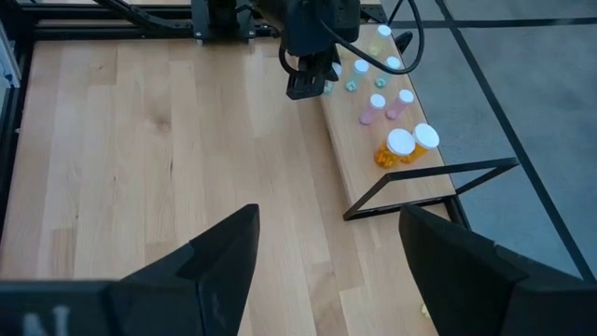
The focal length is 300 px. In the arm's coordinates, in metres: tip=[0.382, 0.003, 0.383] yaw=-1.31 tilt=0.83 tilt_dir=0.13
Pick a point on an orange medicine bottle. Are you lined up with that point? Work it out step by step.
Orange medicine bottle: pixel (425, 135)
Going straight down, the gripper lands at: (268, 290)
Offset right in the image ≈ 0.234 m
Offset up in the image ≈ 0.224 m
Image right, in the arm's axes = (cos(yaw), sin(yaw)) = (cos(-1.31), sin(-1.31)) = (0.258, -0.966)
Image up, in the arm's axes = (-sin(yaw), cos(yaw)) = (0.966, 0.258)
Move = offset right * image right + offset up * image up = 0.234 * (0.258, -0.966) + 0.224 * (0.966, 0.258) = (0.277, -0.168) m
Target = tip + move = (0.382, 0.003) + (0.277, -0.168) = (0.659, -0.165) m
Distance to move = sqrt(0.277^2 + (-0.168)^2) = 0.324 m
Lined up (within 0.02 m)? 0.324 >= 0.02, so no
